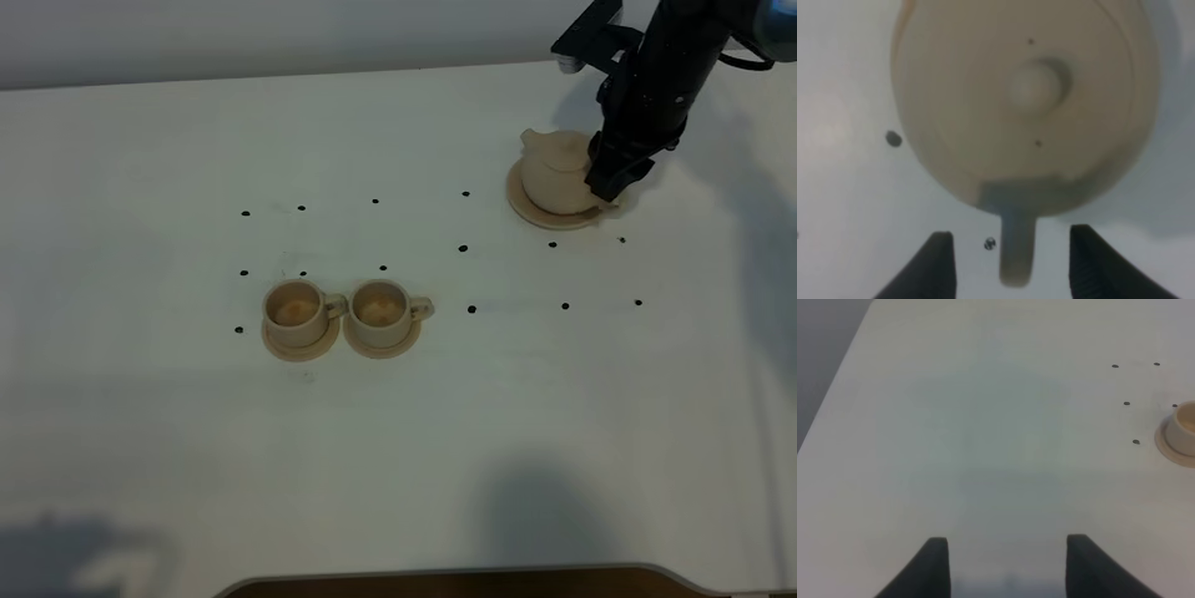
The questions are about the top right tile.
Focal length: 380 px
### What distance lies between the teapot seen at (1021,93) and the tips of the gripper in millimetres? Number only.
77

